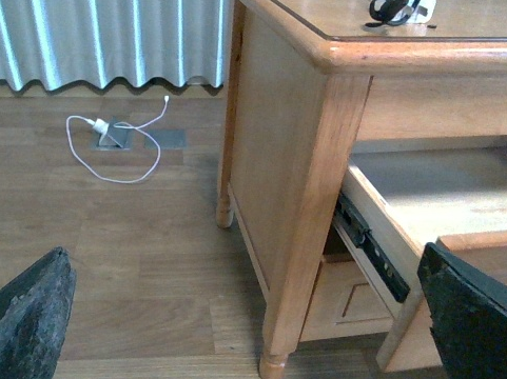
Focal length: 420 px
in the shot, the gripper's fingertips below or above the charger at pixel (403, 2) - Below.
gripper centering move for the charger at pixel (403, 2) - Right: 6 in / up: 1 in.
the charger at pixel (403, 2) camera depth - 13 in.
